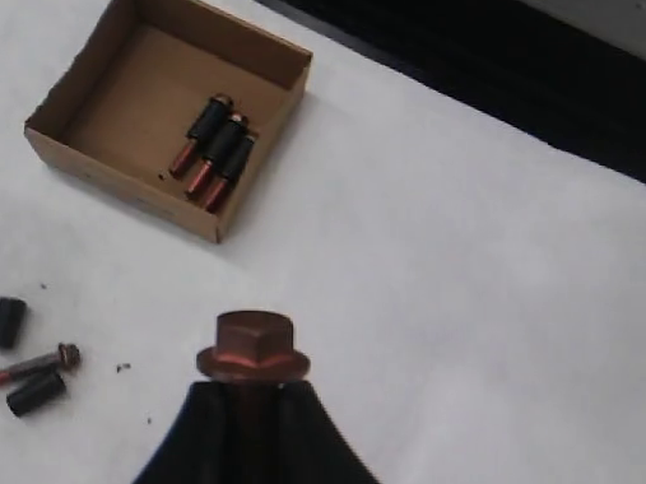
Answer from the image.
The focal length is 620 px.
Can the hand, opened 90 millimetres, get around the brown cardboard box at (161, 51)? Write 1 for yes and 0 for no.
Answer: 0
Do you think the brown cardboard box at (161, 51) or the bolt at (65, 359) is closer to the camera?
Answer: the bolt
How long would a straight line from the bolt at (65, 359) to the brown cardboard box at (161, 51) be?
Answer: 26.3 centimetres
